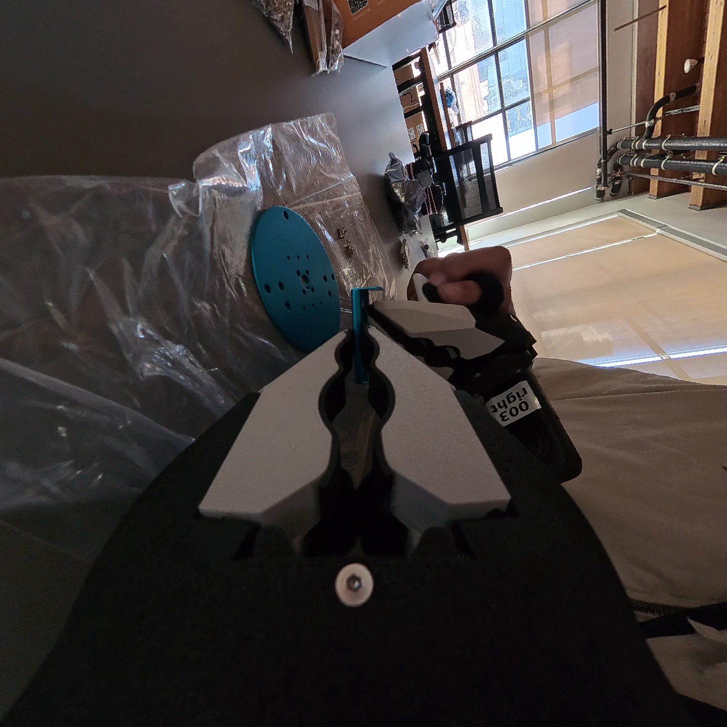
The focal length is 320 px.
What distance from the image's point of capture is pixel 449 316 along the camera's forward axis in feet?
0.595

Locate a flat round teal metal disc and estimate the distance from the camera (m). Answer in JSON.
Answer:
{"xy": [294, 277], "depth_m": 0.170}

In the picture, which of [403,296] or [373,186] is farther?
[403,296]

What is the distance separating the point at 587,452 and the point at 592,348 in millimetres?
2731

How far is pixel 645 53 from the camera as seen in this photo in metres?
4.168

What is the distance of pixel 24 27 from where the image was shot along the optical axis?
0.078 metres

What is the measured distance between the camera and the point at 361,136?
331 millimetres

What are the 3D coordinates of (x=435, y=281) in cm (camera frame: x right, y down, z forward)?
(4.8, -5.5, 21.3)

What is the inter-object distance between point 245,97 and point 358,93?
24.9cm

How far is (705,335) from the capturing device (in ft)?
7.101

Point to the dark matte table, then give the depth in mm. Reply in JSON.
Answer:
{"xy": [101, 80], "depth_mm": 93}

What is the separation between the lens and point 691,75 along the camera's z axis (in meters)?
3.725

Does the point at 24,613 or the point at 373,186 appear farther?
the point at 373,186

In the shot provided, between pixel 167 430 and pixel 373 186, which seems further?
pixel 373 186

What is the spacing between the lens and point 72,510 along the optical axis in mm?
72

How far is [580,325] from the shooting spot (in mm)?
2782

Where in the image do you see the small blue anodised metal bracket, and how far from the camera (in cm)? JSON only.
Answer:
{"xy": [361, 333], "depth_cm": 13.0}

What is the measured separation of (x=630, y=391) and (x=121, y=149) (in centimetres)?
41.0

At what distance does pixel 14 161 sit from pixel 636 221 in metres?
5.794

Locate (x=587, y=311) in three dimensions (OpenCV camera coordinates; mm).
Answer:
(2023, -479, 2904)
